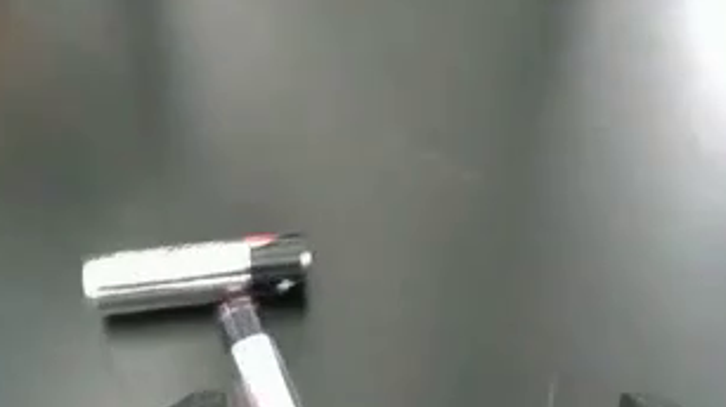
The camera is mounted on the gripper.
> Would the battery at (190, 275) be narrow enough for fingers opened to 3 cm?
yes
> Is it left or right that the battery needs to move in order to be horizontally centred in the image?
right
